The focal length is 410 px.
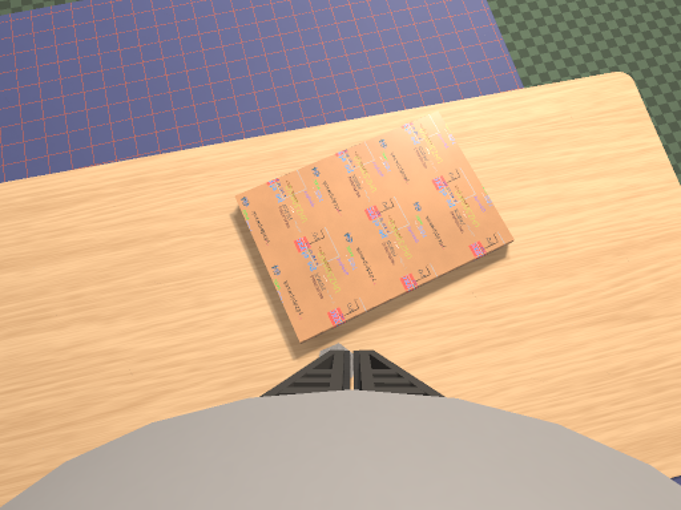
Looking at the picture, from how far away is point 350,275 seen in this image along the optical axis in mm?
387

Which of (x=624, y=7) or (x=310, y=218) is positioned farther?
(x=624, y=7)

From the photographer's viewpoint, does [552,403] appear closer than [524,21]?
Yes

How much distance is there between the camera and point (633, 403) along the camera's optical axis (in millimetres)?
382

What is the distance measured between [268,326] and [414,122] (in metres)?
0.254

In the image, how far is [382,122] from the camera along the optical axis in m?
0.444

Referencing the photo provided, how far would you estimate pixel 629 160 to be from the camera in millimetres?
443

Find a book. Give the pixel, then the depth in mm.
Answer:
[371,225], 400 mm

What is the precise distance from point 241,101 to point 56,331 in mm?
291

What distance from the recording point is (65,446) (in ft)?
1.172

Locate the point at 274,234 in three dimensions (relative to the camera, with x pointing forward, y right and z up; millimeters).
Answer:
(395, -63, 20)

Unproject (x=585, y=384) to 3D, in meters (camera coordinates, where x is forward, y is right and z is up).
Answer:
(0.385, 0.229, -0.121)

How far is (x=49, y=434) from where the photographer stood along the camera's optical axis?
0.359 m

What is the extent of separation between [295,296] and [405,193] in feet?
0.486

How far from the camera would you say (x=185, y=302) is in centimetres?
39.1

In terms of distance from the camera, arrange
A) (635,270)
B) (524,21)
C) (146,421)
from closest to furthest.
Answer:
(146,421) → (635,270) → (524,21)

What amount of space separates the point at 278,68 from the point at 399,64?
0.136m

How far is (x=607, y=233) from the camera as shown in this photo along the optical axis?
1.384ft
